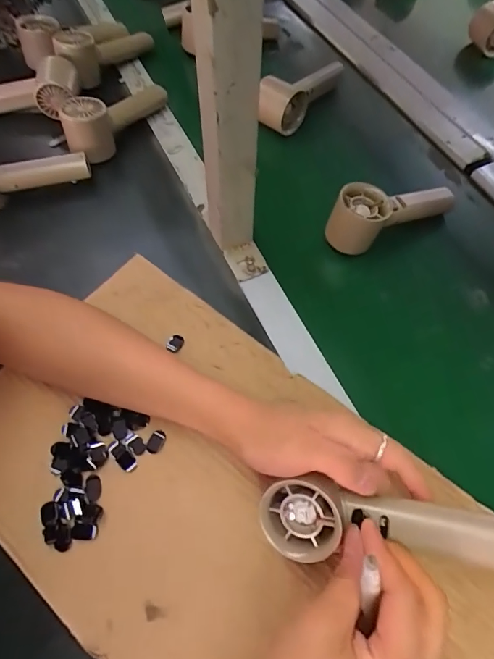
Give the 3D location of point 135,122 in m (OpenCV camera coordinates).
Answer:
(-0.149, -0.277, 0.562)

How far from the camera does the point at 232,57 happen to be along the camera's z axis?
0.936ft

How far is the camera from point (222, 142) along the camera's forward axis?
354mm

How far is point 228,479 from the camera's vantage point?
356 millimetres

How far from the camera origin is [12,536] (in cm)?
33.6

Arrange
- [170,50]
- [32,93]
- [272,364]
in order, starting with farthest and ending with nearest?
[170,50] > [32,93] > [272,364]

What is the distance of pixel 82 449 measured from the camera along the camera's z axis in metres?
0.36

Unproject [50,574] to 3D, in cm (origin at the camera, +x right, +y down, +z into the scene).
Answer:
(-15.2, 18.9, 32.4)

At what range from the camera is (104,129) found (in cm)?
52.8

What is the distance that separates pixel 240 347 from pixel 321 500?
0.17m

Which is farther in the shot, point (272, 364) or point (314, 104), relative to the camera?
point (314, 104)

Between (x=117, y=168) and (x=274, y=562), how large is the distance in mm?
483

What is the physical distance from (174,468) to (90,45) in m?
0.60

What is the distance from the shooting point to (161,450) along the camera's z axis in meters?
0.37

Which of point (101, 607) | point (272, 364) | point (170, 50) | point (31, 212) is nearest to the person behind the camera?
point (101, 607)

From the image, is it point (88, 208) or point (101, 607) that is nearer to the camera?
point (101, 607)

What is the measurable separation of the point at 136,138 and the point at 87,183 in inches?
3.97

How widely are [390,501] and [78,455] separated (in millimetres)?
255

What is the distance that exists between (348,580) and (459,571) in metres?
0.12

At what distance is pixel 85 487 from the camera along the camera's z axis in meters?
0.35

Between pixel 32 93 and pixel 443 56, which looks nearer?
pixel 32 93

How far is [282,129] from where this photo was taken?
1.851 ft

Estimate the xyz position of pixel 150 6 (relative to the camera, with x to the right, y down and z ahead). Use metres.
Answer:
(-0.186, -0.621, 0.808)
